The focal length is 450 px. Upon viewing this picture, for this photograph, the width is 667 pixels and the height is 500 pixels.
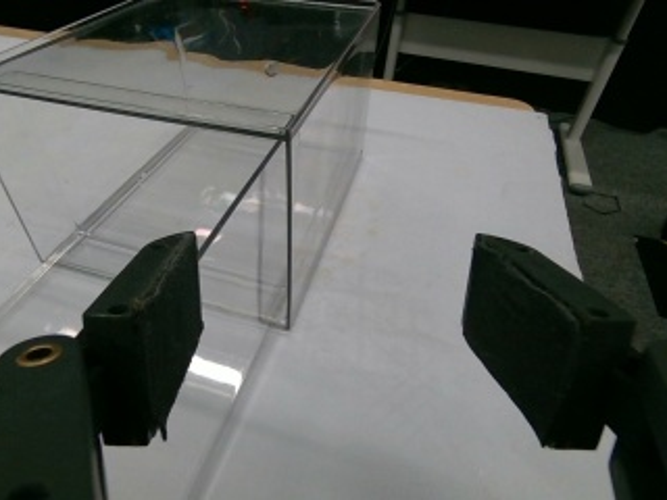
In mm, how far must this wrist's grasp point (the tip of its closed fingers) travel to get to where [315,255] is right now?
148

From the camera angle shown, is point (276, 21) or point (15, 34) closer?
point (276, 21)

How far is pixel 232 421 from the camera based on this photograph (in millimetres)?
194

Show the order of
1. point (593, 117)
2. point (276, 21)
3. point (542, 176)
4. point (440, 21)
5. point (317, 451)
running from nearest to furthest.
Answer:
1. point (317, 451)
2. point (276, 21)
3. point (542, 176)
4. point (440, 21)
5. point (593, 117)

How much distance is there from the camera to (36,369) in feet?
0.192

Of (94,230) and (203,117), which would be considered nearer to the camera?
(203,117)

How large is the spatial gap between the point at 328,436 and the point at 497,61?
76.31 inches

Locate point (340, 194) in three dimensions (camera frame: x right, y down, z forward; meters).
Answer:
(0.004, -0.036, 0.301)

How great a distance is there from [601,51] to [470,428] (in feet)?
6.425

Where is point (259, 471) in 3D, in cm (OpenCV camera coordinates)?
(-3.0, 8.9, 18.0)

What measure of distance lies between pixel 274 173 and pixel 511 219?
0.684 ft

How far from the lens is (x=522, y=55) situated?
5.890 feet

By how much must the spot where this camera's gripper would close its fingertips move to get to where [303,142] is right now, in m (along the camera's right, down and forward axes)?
(-0.011, -0.049, 0.066)

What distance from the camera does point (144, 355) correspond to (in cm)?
6.7

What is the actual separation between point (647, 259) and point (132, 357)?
164.1 centimetres

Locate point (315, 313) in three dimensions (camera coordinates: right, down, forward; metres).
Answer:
(-0.010, 0.034, 0.243)

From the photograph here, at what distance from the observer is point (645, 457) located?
2.57 inches

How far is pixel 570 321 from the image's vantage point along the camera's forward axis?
71 millimetres

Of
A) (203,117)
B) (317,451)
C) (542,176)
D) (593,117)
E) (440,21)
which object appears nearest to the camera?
(203,117)

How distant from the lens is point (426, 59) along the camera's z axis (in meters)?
1.959

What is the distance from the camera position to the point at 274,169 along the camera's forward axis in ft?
0.547

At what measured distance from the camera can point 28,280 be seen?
0.242 metres

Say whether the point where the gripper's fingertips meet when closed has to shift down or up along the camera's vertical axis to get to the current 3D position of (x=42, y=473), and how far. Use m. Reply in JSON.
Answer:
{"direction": "down", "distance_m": 0.017}

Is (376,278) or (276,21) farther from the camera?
(276,21)

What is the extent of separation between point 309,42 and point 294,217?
16.9 cm

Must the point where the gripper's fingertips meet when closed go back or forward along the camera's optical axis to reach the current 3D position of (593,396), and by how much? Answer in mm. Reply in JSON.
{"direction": "back", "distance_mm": 39}

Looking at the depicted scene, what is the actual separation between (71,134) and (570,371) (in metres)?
0.228
